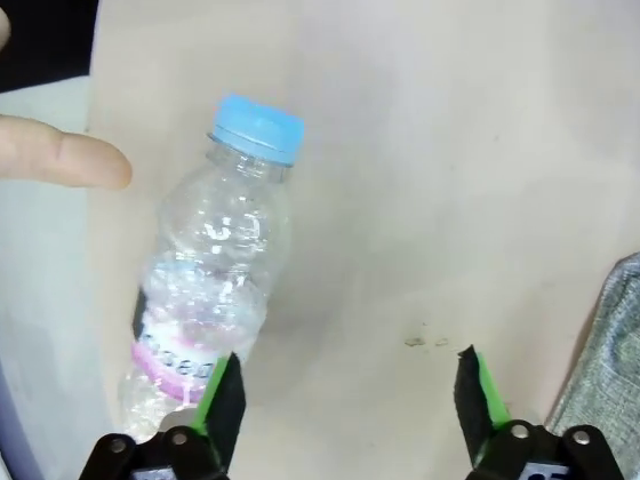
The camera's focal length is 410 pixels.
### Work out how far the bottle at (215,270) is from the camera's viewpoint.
Somewhere near 15.2 centimetres.

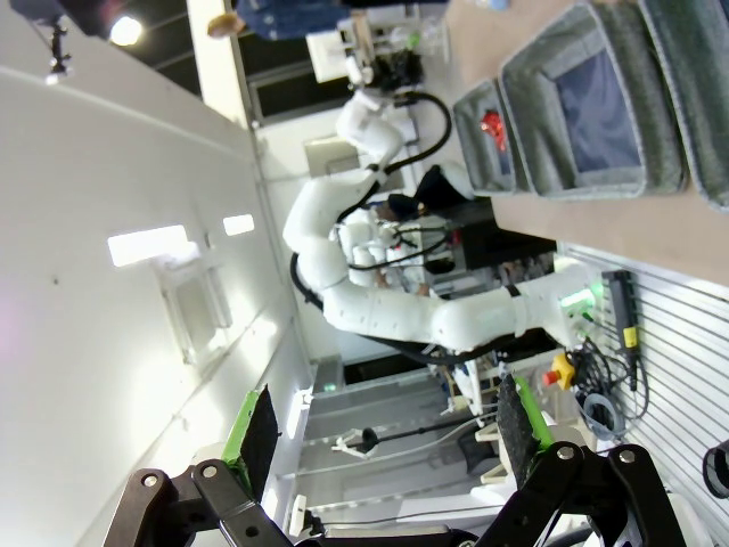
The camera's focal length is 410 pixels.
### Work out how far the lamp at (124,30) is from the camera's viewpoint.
Somewhere near 371.9 centimetres.

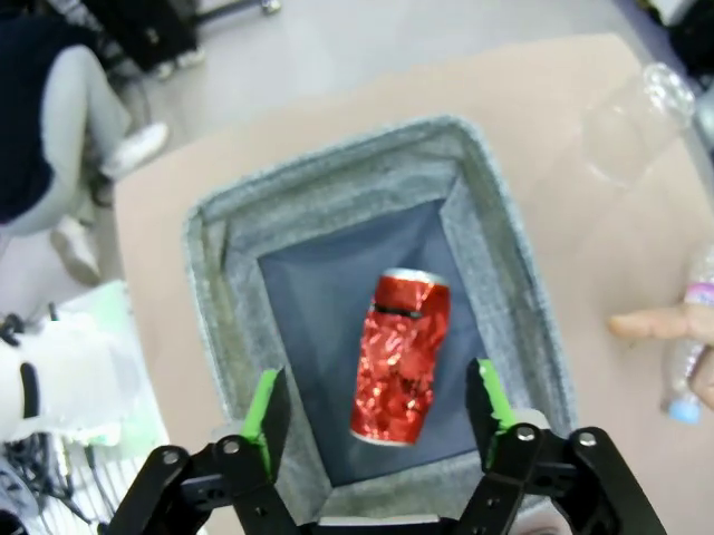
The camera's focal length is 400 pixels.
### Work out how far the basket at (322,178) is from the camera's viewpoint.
Somewhere near 31.4 centimetres.

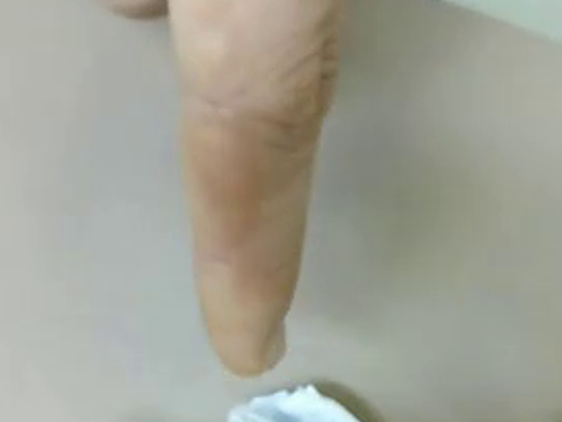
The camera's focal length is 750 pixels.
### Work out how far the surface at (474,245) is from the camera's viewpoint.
Somewhere near 16.3 centimetres.

